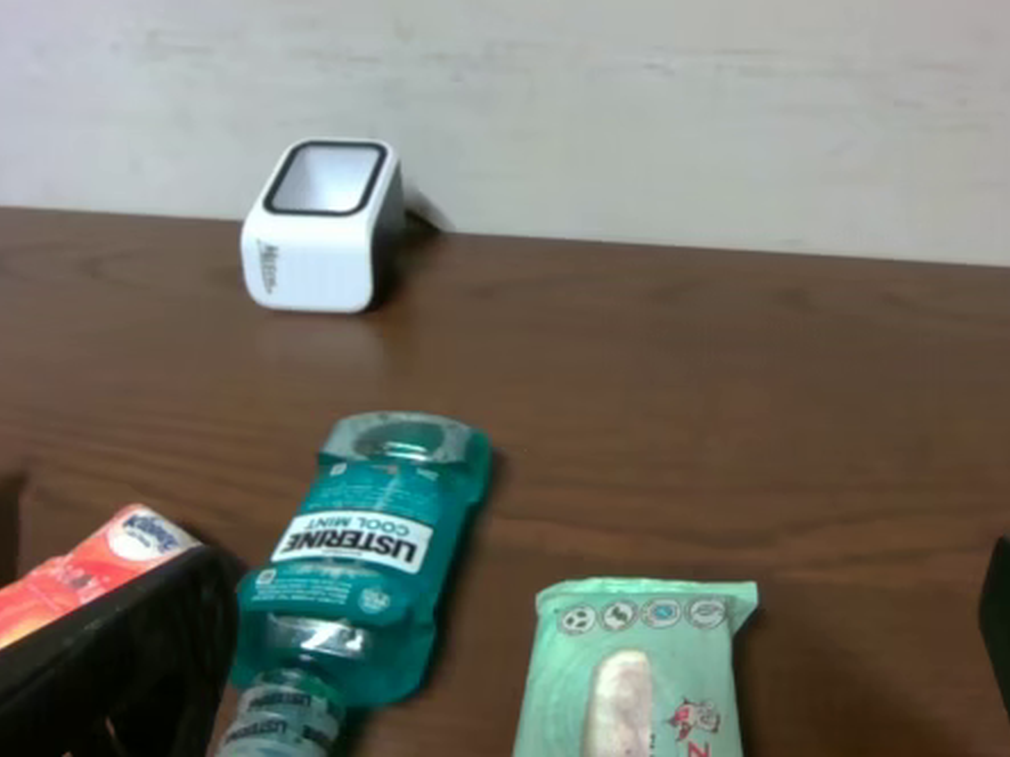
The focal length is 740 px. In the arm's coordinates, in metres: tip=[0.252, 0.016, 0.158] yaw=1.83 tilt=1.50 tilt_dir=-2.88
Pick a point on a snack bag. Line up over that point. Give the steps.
Snack bag: at (630, 680)
Going straight down, the gripper lands: below the image
Offset right in the image: about 0.010 m
Offset up in the image: about 0.086 m
Image right, in the arm's axes = (cos(yaw), sin(yaw)) = (cos(1.83), sin(1.83)) = (-0.256, 0.967)
Image up, in the arm's axes = (-sin(yaw), cos(yaw)) = (-0.967, -0.256)
Move = offset right * image right + offset up * image up = 0.010 * (-0.256, 0.967) + 0.086 * (-0.967, -0.256) = (-0.086, -0.012) m
Target = tip + move = (0.252, 0.016) + (-0.086, -0.012) = (0.166, 0.004) m
Length of the move = sqrt((-0.086)^2 + (-0.012)^2) = 0.087 m
Already lined up (within 0.02 m)? 0.087 >= 0.02, so no
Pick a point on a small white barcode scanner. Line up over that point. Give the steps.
Small white barcode scanner: at (324, 220)
Going straight down, the gripper lands: below the image
Offset right in the image: about -0.178 m
Offset up in the image: about 0.387 m
Image right, in the arm's axes = (cos(yaw), sin(yaw)) = (cos(1.83), sin(1.83)) = (-0.256, 0.967)
Image up, in the arm's axes = (-sin(yaw), cos(yaw)) = (-0.967, -0.256)
Move = offset right * image right + offset up * image up = -0.178 * (-0.256, 0.967) + 0.387 * (-0.967, -0.256) = (-0.329, -0.271) m
Target = tip + move = (0.252, 0.016) + (-0.329, -0.271) = (-0.077, -0.255) m
Length of the move = sqrt((-0.329)^2 + (-0.271)^2) = 0.426 m
Already lined up (within 0.02 m)? 0.426 >= 0.02, so no
